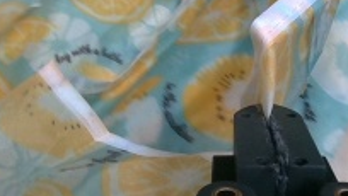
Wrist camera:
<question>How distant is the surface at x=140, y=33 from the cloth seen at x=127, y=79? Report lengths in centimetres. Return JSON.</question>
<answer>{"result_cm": 3.9}</answer>
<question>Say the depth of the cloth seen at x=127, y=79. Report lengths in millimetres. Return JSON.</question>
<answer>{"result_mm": 214}</answer>
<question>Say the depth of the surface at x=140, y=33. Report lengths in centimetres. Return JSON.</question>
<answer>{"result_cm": 23.8}</answer>
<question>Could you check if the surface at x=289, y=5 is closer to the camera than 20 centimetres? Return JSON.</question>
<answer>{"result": true}</answer>
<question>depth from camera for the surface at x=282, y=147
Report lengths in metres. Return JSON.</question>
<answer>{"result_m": 0.088}</answer>
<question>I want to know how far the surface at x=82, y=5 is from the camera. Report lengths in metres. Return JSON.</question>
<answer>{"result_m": 0.238}</answer>
